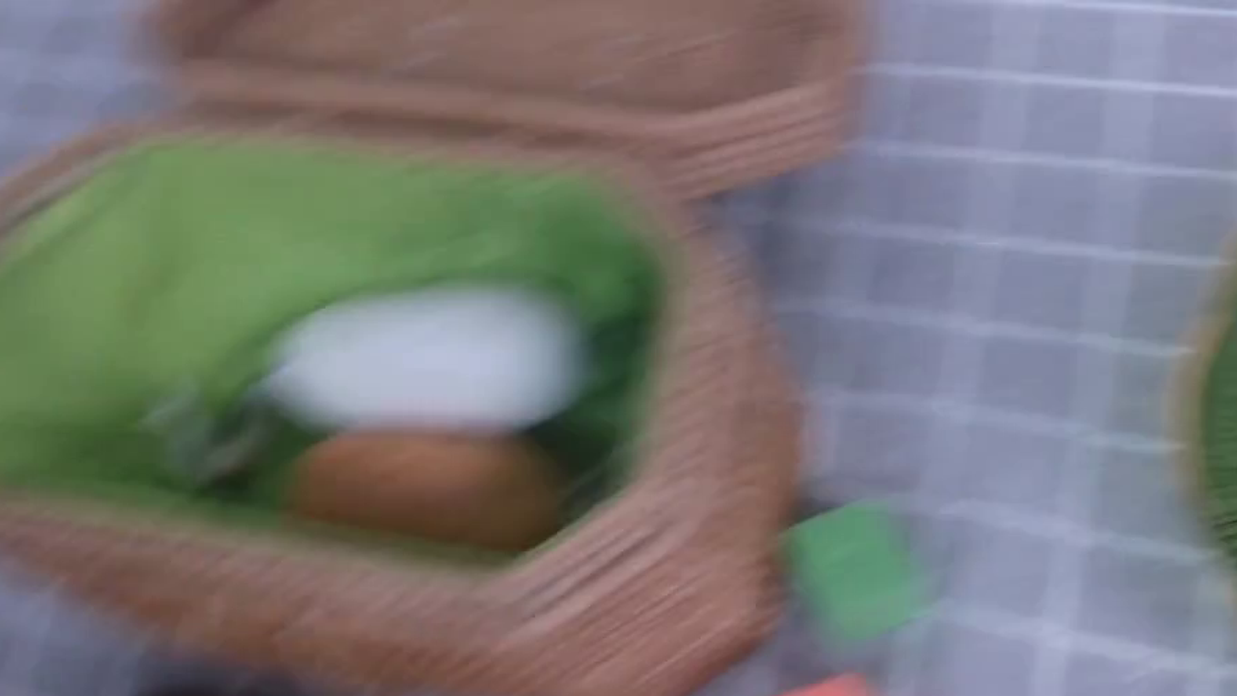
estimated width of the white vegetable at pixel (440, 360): 4.8 centimeters
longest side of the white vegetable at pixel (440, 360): 10.4 centimeters
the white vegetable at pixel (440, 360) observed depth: 41.9 centimeters
